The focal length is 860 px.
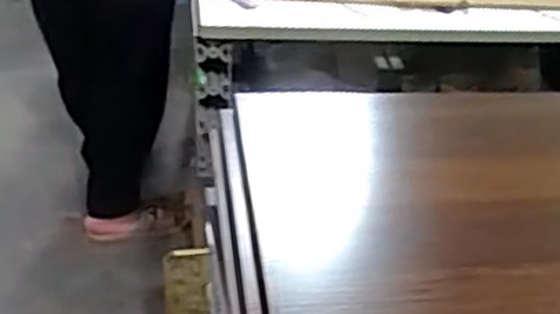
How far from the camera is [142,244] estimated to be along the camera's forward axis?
235.7 cm

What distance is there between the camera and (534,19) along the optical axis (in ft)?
4.27

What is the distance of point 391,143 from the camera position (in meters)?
0.70

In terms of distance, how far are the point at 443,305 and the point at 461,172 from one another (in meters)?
0.17

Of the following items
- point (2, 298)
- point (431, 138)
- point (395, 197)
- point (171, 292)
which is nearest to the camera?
point (395, 197)

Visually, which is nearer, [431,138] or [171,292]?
[431,138]

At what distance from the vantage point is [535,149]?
691 mm

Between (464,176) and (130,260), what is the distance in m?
1.54

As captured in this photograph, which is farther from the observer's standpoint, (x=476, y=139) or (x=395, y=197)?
(x=476, y=139)

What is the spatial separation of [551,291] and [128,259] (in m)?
1.68

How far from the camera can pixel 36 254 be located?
2.15 meters

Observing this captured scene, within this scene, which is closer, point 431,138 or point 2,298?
point 431,138

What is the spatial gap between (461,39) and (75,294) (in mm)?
1152

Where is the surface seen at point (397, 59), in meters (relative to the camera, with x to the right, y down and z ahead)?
(0.184, -0.152, 1.333)

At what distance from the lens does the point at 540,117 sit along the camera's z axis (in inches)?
28.89

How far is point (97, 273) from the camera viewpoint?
81.55 inches

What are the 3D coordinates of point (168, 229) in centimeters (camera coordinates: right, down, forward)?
(-29.4, 19.5, 233.9)

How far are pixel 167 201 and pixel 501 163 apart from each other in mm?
1783

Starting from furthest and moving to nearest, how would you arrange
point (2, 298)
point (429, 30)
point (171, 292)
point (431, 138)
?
point (2, 298) → point (171, 292) → point (429, 30) → point (431, 138)

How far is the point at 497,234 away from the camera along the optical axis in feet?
1.96

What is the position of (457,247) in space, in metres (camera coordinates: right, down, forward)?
(0.121, 0.062, 0.575)

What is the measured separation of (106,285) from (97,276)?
0.04m

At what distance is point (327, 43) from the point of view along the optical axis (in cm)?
128.8
